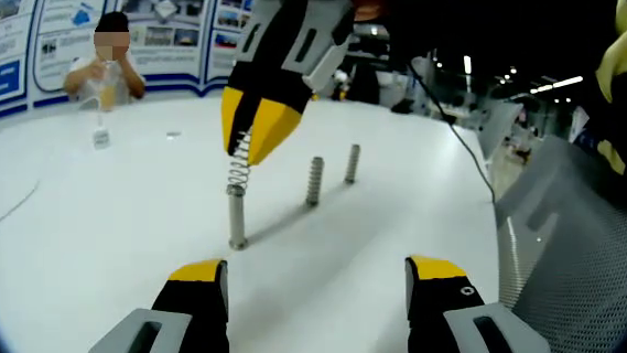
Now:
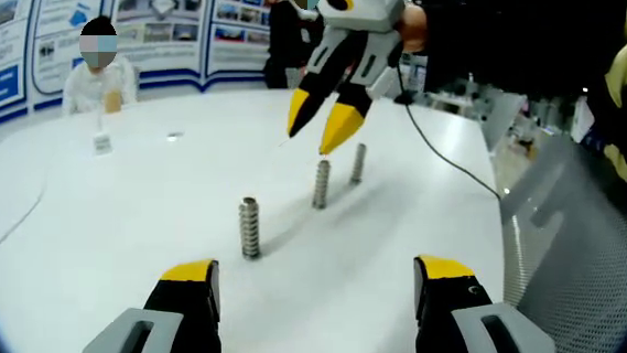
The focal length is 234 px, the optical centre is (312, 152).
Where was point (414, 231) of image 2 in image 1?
[407, 230]
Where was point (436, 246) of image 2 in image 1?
[429, 247]
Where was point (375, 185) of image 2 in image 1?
[369, 186]
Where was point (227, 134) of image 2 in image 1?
hidden
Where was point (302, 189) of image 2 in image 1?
[295, 188]
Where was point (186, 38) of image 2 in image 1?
[187, 43]
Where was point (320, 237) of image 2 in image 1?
[311, 233]
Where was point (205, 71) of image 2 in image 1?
[204, 76]
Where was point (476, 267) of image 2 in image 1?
[468, 268]
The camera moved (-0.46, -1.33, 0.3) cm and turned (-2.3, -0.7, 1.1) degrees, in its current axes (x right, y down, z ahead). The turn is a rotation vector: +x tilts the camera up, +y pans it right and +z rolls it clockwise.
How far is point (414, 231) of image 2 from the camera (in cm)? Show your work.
Same point in image 1: (407, 230)
Lens distortion: too large to triangulate
Depth by eye ≈ 24.1 cm
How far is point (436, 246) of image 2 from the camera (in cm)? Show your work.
Same point in image 1: (429, 247)
Lens distortion: too large to triangulate
Depth by eye ≈ 21.5 cm
